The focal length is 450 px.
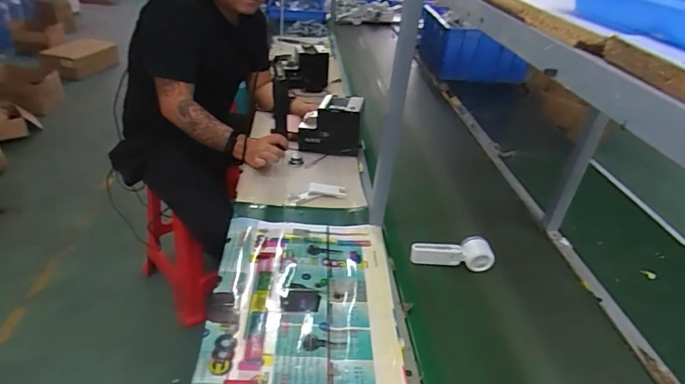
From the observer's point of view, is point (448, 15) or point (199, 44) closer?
point (199, 44)

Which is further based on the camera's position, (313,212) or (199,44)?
(199,44)

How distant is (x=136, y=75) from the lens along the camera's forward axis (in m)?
1.333

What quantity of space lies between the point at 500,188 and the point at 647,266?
403 millimetres

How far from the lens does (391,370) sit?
725 mm

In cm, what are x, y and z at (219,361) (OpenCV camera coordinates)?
(-19.3, 26.6, 69.6)

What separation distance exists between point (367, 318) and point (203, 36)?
1.007 metres

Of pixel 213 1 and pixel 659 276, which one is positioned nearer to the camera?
pixel 659 276

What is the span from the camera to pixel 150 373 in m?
1.515

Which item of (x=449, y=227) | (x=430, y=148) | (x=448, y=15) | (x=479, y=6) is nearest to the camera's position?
(x=479, y=6)

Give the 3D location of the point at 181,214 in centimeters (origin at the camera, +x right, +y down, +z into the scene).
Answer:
(-48.3, 6.7, 132.7)

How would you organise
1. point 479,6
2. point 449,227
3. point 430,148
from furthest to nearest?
point 430,148, point 449,227, point 479,6

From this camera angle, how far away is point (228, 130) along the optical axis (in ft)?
3.964

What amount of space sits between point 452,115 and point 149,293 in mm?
1331

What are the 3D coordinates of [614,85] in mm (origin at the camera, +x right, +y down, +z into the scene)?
(194, -76, 324)

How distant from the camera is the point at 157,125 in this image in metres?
1.422

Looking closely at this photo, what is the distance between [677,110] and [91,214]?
219.5 cm

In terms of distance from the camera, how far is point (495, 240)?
1.086m

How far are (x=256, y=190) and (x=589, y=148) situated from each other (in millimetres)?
776

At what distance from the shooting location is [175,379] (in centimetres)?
147.0

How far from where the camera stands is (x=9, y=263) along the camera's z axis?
1834 mm

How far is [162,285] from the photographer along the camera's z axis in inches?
64.90

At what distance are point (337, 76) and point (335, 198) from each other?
2.717 ft
